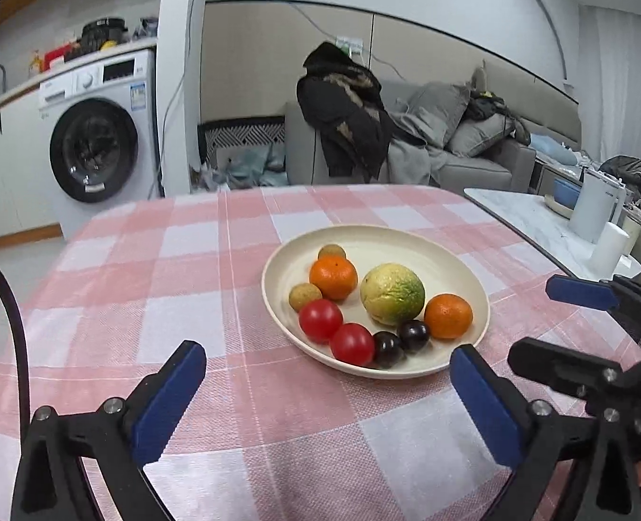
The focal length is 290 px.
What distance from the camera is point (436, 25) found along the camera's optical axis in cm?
152.7

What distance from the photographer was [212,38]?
1.340 m

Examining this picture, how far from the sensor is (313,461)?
152 mm

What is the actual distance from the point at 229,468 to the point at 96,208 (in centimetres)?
160.9

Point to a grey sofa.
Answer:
(477, 152)

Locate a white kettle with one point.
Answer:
(593, 209)

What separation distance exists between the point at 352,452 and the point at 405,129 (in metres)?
1.413

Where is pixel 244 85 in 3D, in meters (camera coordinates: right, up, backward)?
(-0.487, 1.112, -1.575)

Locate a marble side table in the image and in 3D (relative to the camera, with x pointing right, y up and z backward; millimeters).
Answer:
(538, 228), at (660, 98, -705)

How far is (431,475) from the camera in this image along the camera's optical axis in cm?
14.1

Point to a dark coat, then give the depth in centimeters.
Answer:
[347,108], 104.4 centimeters

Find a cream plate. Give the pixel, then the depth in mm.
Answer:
[427, 246], 361 mm

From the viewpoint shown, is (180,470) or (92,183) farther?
(92,183)

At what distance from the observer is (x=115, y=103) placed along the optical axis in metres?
0.987

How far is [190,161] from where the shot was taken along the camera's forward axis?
4.568 feet

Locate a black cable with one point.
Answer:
[12,302]

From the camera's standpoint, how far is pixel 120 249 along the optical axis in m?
0.341

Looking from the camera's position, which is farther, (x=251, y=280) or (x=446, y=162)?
(x=446, y=162)

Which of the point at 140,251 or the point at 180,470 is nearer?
the point at 180,470

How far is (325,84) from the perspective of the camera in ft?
3.508

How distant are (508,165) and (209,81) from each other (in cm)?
189.4

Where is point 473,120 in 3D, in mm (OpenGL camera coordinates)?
(868, 801, -1362)

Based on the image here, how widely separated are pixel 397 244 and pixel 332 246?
9.9cm
